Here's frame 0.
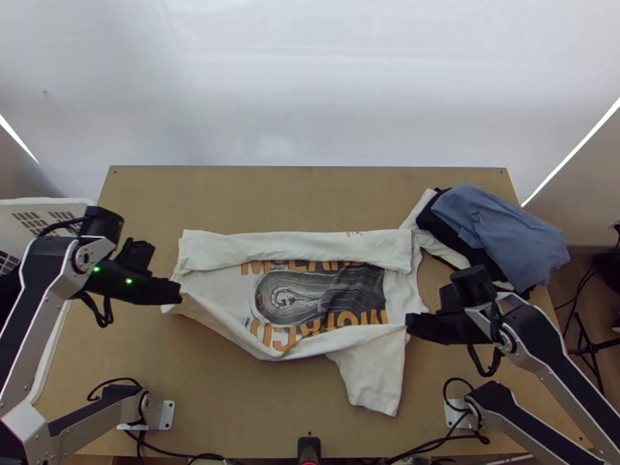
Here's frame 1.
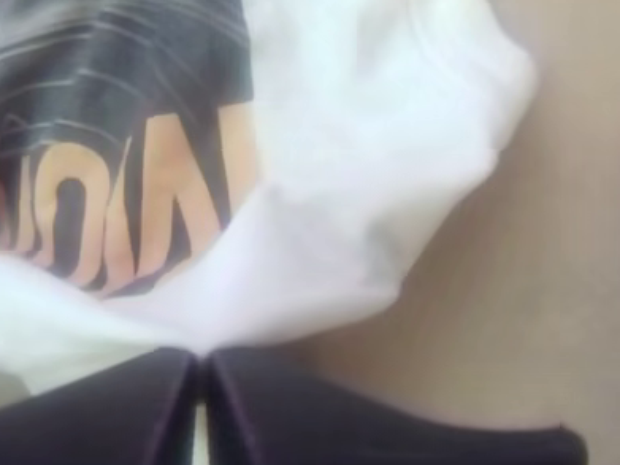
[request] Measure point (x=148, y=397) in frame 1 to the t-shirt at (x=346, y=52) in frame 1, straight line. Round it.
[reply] about 16 cm
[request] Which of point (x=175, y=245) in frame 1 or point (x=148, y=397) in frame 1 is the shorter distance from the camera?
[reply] point (x=148, y=397) in frame 1
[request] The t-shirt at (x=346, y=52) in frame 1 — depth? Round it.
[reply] about 19 cm
